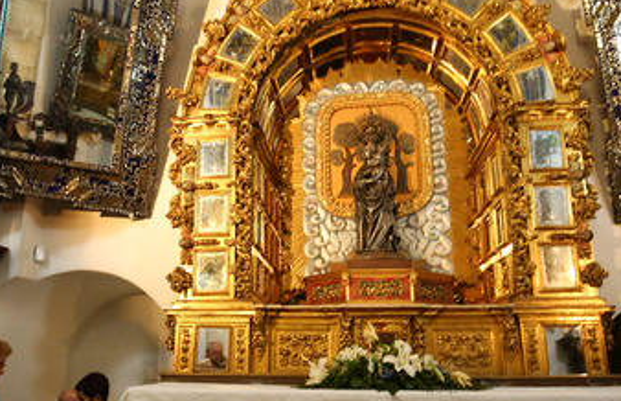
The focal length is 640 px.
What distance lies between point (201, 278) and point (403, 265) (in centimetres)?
201

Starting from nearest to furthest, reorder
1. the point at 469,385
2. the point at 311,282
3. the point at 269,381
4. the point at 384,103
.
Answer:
the point at 469,385 → the point at 269,381 → the point at 311,282 → the point at 384,103

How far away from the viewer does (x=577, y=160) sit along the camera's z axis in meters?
6.26

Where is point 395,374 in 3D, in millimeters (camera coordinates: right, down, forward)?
(605, 1234, 4553)

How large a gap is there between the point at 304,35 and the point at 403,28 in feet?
3.99

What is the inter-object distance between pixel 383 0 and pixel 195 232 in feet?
10.6

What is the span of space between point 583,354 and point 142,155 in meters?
4.86

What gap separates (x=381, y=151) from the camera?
24.0 feet

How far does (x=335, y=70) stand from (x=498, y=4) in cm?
223

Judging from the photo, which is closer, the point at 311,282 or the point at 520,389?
the point at 520,389

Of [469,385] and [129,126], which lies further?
[129,126]

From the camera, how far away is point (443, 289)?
258 inches

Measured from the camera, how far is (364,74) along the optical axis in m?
8.21

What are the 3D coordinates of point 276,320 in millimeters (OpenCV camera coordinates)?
(-334, 1176, 6241)

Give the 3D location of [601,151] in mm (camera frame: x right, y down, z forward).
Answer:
(3178, -531, 7052)

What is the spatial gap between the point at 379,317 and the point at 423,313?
0.42 meters

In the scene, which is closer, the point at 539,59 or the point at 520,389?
the point at 520,389

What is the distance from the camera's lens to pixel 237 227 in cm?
625

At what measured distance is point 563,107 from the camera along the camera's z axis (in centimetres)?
640

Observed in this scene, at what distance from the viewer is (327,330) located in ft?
20.3

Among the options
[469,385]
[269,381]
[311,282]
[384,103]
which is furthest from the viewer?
[384,103]

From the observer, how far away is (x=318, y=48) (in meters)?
7.66

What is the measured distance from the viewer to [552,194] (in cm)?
622
